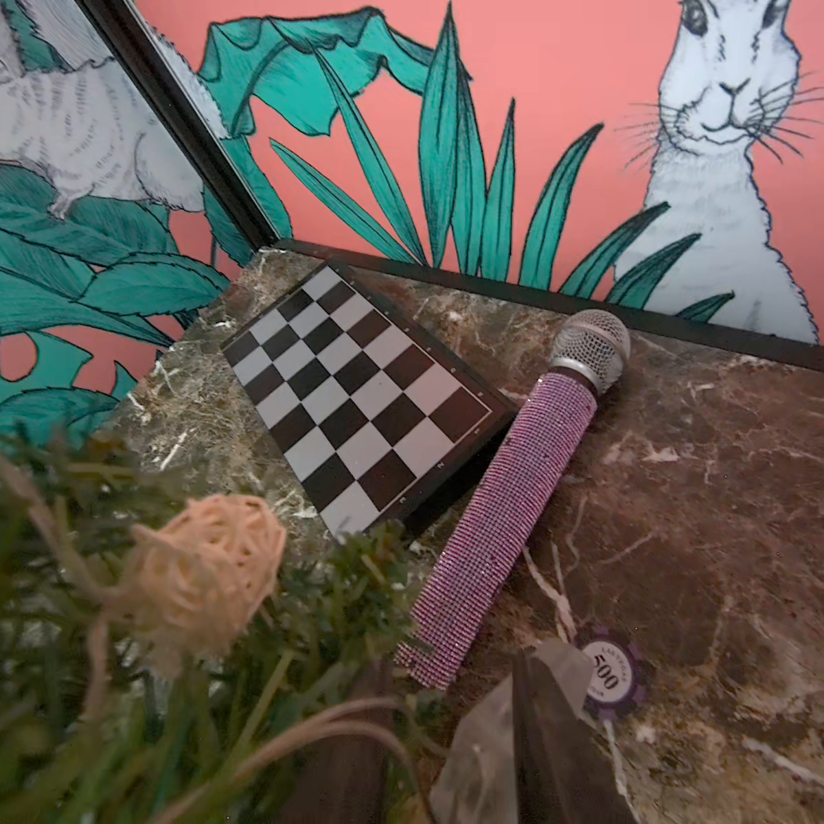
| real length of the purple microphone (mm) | 228 |
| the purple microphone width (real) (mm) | 38 |
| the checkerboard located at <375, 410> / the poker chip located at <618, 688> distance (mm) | 220 |
